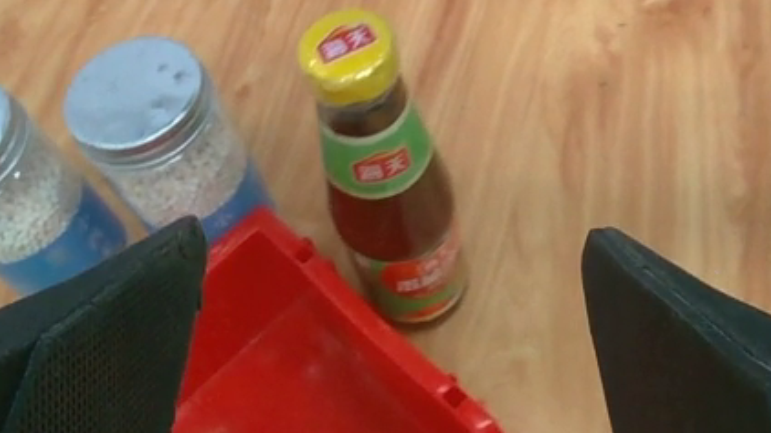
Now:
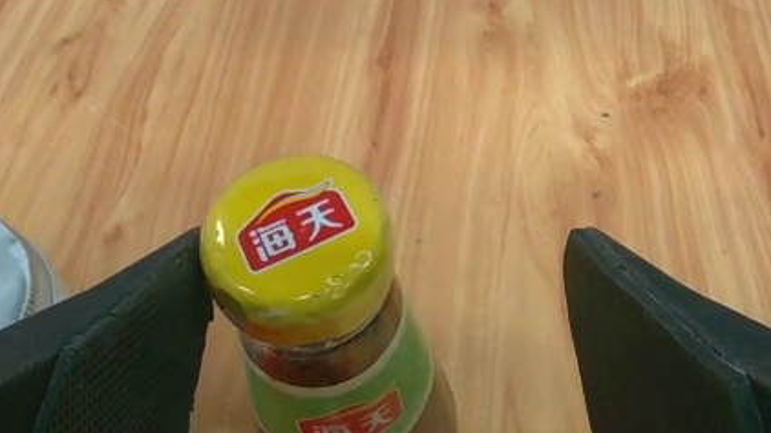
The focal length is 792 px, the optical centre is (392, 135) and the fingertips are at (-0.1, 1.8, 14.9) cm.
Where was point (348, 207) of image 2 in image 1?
[372, 31]
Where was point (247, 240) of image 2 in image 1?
[321, 49]
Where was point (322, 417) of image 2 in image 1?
[362, 160]
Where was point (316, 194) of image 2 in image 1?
[357, 25]
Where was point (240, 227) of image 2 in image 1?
[318, 42]
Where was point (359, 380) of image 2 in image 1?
[382, 135]
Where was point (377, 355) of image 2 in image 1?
[392, 121]
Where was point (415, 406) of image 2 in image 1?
[420, 163]
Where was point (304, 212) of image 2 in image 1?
[350, 34]
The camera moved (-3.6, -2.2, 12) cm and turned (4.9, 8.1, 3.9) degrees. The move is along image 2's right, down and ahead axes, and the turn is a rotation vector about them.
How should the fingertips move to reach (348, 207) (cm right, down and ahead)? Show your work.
Match in image 1: (372, 31)
Lens distortion: small
With the camera's turn undone = (372, 31) rotated by (-4.9, -8.1, -3.9) degrees = (255, 104)
Parallax in y = 104 - 207 = -103 px
Pixels from centre = 104 - 135 = -31 px
Depth = (focal length · move down - pixels from centre · move ahead) / parallax = (792 · (-2.2) - (-31) · 12) / (-103) = (-1742.4 - (-372)) / (-103) = -1370.4 / (-103) = 13.3 cm
Right of the camera = (x - centre x) · depth / focal length = (348 - 392) · 13.3 / 792 = -0.7 cm
Down from the camera = (y - centre y) · depth / focal length = (207 - 135) · 13.3 / 792 = 1.2 cm
From the fingertips = (right, down, depth) - fingertips = (-0.7, 1.2, 13.3) - (-0.1, 1.8, 14.9) = (-0.6, -0.6, -1.6) cm
Between the fingers? maybe
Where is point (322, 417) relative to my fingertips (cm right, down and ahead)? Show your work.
Match in image 1: (362, 160)
Lens distortion: small
With the camera's turn undone = (362, 160) rotated by (-4.9, -8.1, -3.9) degrees = (252, 235)
Parallax in y = 235 - 417 = -182 px
Pixels from centre = 235 - 135 = 100 px
Depth = (focal length · move down - pixels from centre · move ahead) / parallax = (792 · (-2.2) - 100 · 12) / (-182) = (-1742.4 - 1200) / (-182) = -2942.4 / (-182) = 16.2 cm
Right of the camera = (x - centre x) · depth / focal length = (322 - 392) · 16.2 / 792 = -1.4 cm
Down from the camera = (y - centre y) · depth / focal length = (417 - 135) · 16.2 / 792 = 5.8 cm
From the fingertips = (right, down, depth) - fingertips = (-1.4, 5.8, 16.2) - (-0.1, 1.8, 14.9) = (-1.3, 4.0, 1.3) cm
Between the fingers? no
